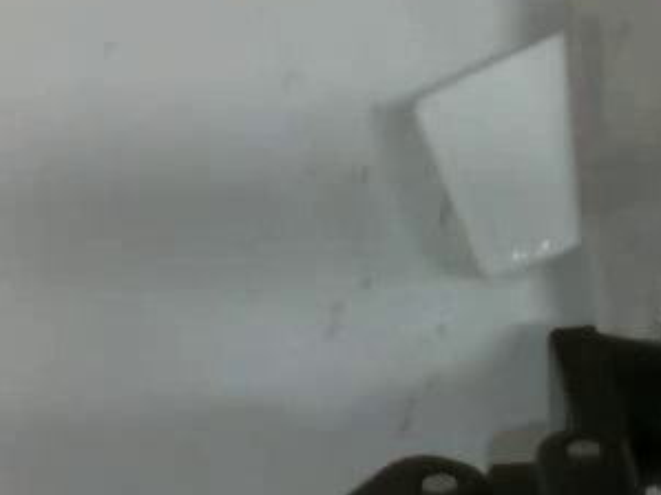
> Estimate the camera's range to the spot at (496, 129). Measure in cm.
21.1 centimetres
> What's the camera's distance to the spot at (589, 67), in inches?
8.3 inches
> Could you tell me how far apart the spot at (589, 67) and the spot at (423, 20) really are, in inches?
1.2 inches
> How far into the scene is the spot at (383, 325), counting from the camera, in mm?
225 millimetres
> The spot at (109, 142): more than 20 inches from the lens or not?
no
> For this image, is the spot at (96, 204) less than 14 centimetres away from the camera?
no
